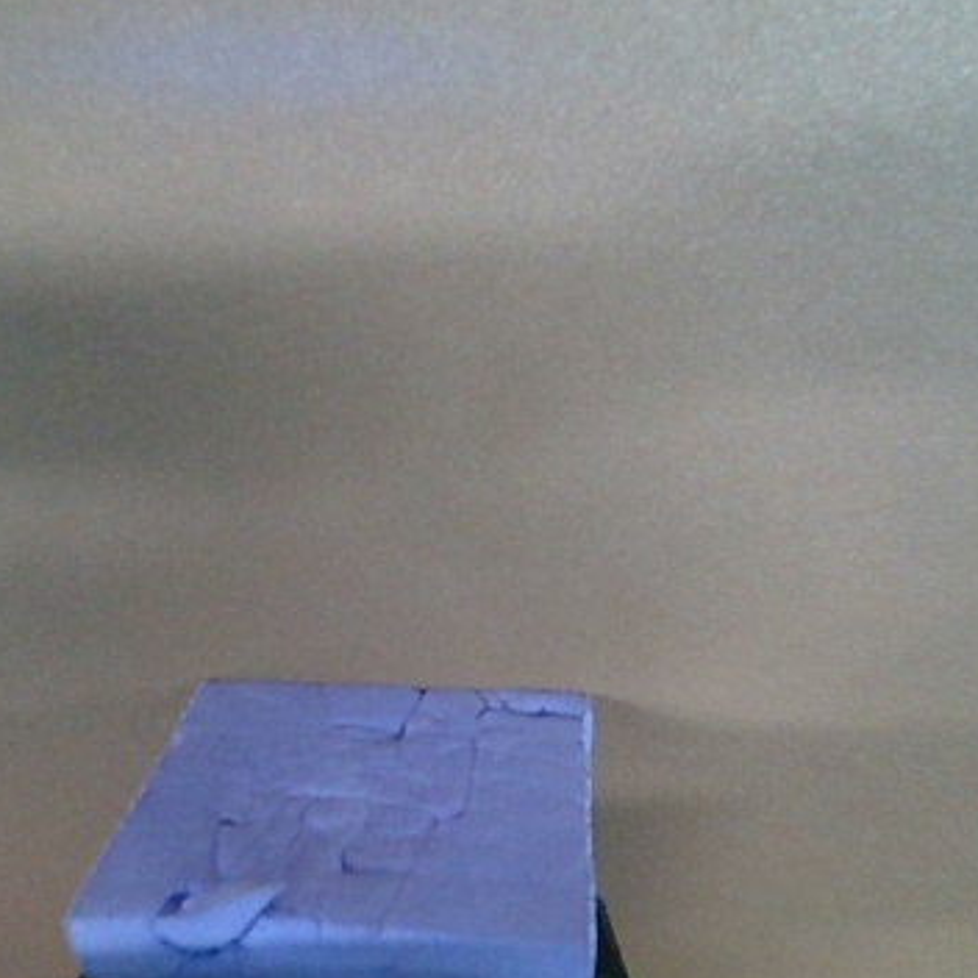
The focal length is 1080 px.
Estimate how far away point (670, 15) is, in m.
0.130
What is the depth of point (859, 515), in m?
0.151
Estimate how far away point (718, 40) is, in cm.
13.1
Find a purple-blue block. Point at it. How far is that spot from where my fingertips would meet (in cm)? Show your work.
Where the fingertips would meet: at (366, 940), depth ≈ 16.4 cm
Purple-blue block: at (334, 918), depth ≈ 12.3 cm
Ahead = object depth - fingertip depth = 12.3 - 16.4 = -4.1 cm
Right of the fingertips ≈ -0.1 cm
Down from the fingertips ≈ -1.7 cm
Straight-line distance = √(ahead² + right² + down²) = √((-4.1)² + (-0.1)² + (-1.7)²) = 4.4 cm
